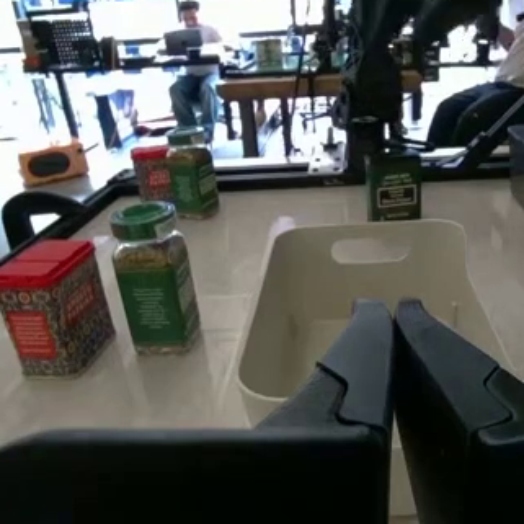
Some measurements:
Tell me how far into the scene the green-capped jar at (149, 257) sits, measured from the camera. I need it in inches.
Depth: 15 in.
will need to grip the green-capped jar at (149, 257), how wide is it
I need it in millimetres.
Something like 51 mm.
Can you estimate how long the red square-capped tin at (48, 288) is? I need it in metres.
My estimate is 0.10 m.
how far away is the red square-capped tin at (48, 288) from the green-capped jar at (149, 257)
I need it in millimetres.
Best guess: 71 mm.
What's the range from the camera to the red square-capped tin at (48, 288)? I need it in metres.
About 0.36 m from the camera.
